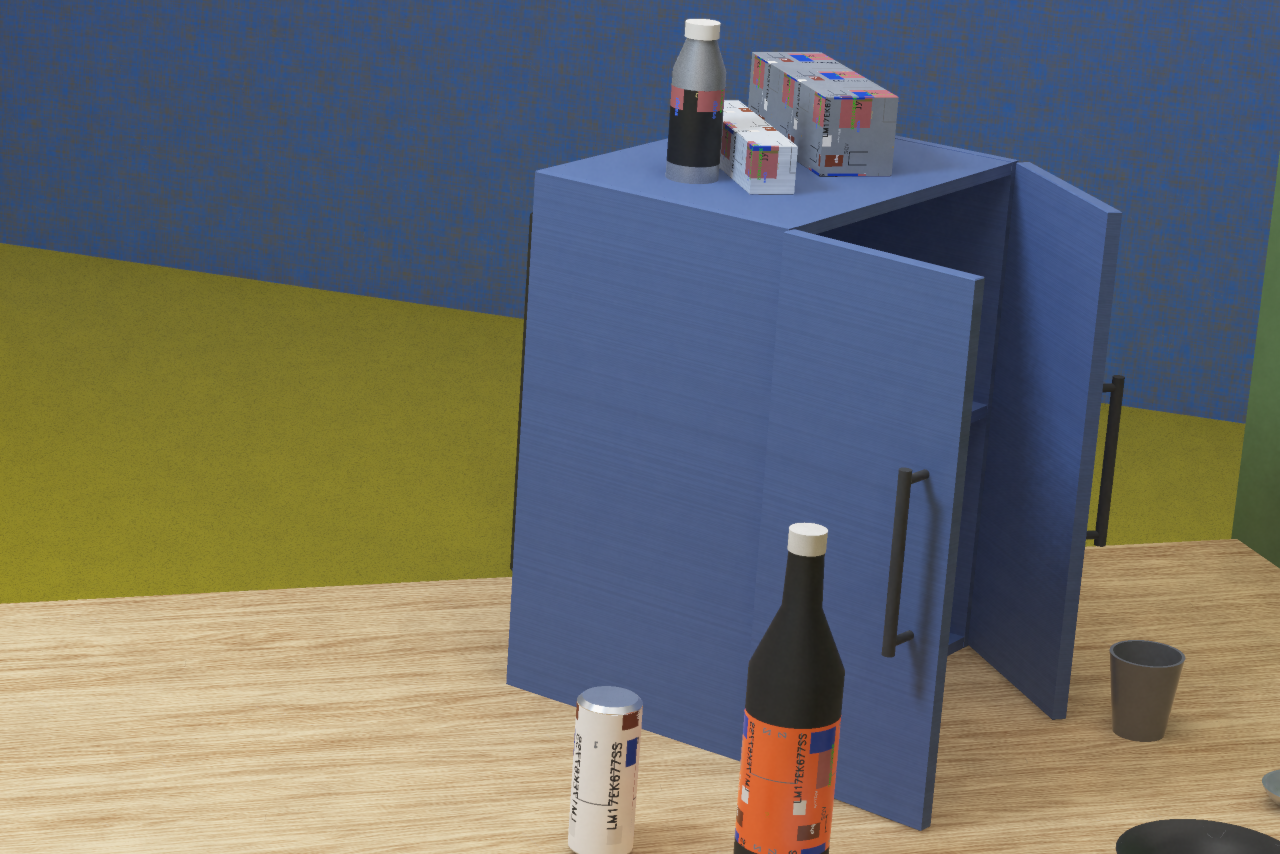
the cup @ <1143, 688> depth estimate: 2.93 meters.
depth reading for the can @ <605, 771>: 2.61 meters.
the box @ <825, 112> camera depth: 2.88 meters.
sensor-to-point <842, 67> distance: 3.01 meters.
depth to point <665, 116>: 6.23 meters.
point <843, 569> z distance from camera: 2.73 meters.
